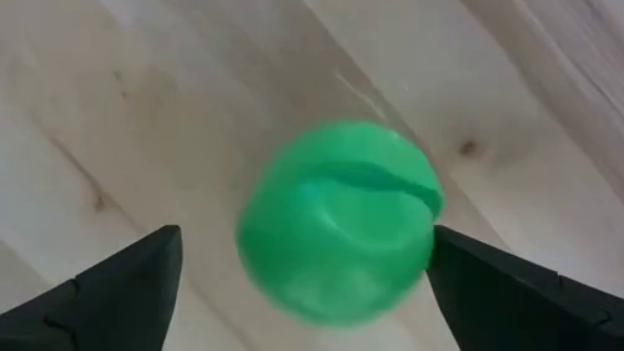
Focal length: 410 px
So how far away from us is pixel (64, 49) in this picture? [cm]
About 11.8 cm from the camera.
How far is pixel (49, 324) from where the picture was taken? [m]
0.054 m, roughly.
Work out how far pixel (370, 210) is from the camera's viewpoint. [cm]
9.2 cm from the camera.
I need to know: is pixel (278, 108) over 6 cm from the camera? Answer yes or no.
yes
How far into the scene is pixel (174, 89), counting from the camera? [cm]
That's 12.1 cm.
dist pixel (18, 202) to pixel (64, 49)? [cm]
The distance is about 5.7 cm.
